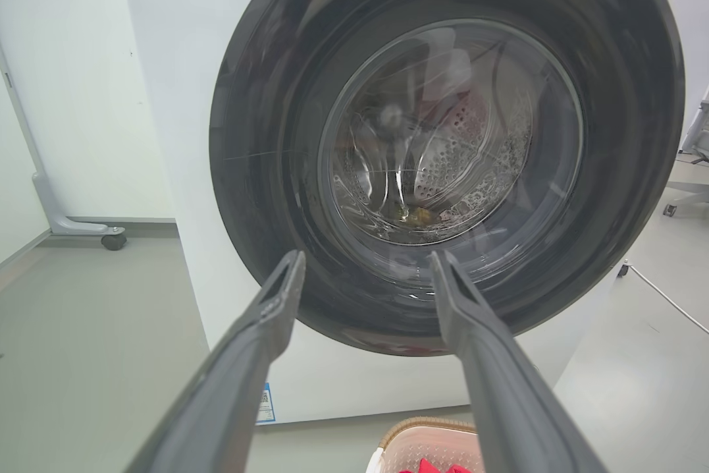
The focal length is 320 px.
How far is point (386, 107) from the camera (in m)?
0.35
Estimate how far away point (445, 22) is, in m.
0.28
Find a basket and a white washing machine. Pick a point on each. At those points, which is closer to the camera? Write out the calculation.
Basket: pixel (436, 439), depth: about 48.0 cm
White washing machine: pixel (389, 129), depth: about 36.4 cm
Depths: 36.4 < 48.0
Answer: white washing machine
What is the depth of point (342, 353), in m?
0.50
